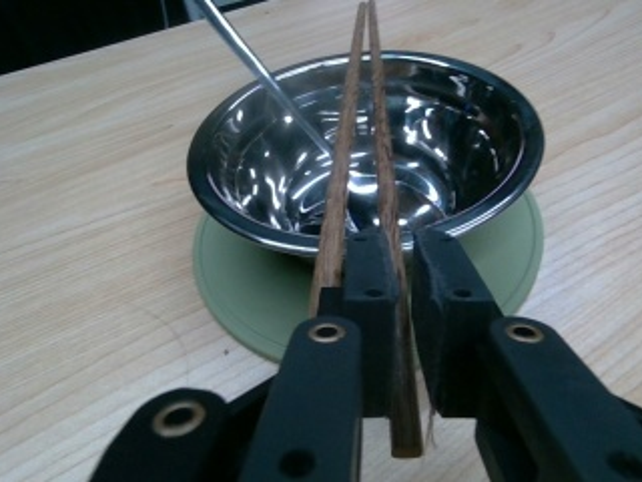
I'd like the distance from the camera to the spot at x=131, y=438.
a: 0.174 m
b: 0.056 m
c: 0.305 m
d: 0.099 m
Answer:
b
How much distance separates the camera from the round green mat at x=241, y=292?
a: 0.185 m
b: 0.353 m
Answer:
a
Depth estimate for the thin metal utensil at x=249, y=65, please.
a: 0.314 m
b: 0.208 m
Answer:
b
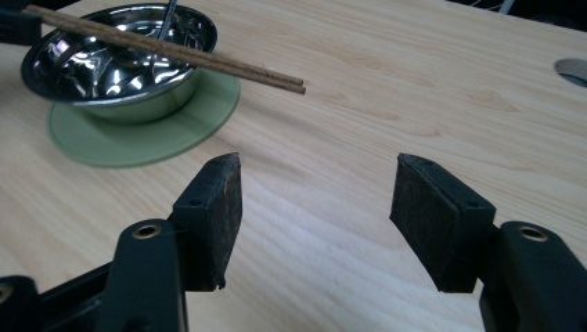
I'd like the distance from the camera to the bowl at x=130, y=104.
a: 0.139 m
b: 0.203 m
c: 0.296 m
d: 0.431 m
Answer:
b
How much distance separates the camera from the spot at x=422, y=165?
a: 0.176 m
b: 0.091 m
Answer:
b
Depth estimate for the spot at x=346, y=274, please.
a: 0.111 m
b: 0.167 m
c: 0.250 m
d: 0.376 m
Answer:
b
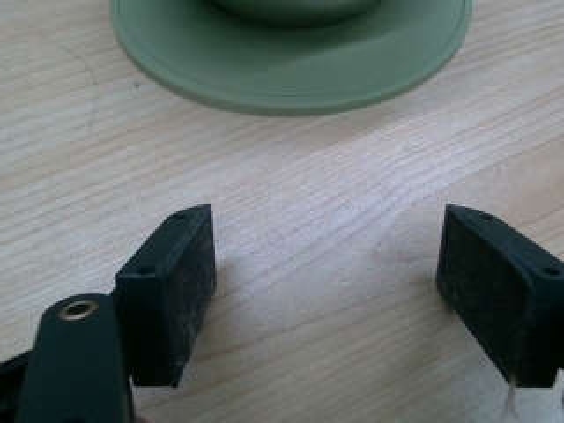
I'd like the distance from the camera to the saucer at x=289, y=57.
a: 0.147 m
b: 0.070 m
Answer:
a
How much distance separates the camera from the spot at x=524, y=122?
a: 0.135 m
b: 0.062 m
c: 0.295 m
d: 0.028 m
Answer:
a
Depth estimate for the spot at x=295, y=113, please.
a: 0.137 m
b: 0.033 m
c: 0.279 m
d: 0.067 m
Answer:
a
